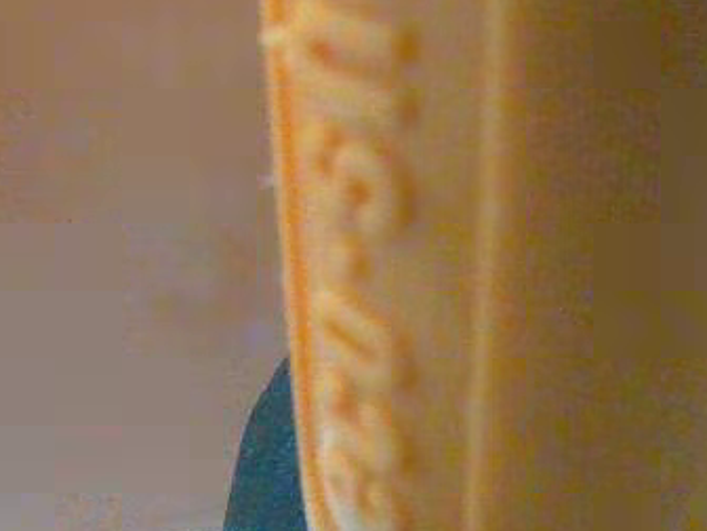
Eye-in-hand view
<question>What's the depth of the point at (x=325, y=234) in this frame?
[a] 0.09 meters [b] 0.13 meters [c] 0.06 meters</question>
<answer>c</answer>
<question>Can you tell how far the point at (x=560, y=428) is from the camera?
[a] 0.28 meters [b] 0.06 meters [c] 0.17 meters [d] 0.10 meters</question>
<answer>b</answer>
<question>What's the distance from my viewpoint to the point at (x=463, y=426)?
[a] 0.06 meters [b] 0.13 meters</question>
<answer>a</answer>
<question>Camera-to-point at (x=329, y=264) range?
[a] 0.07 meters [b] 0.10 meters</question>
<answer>a</answer>
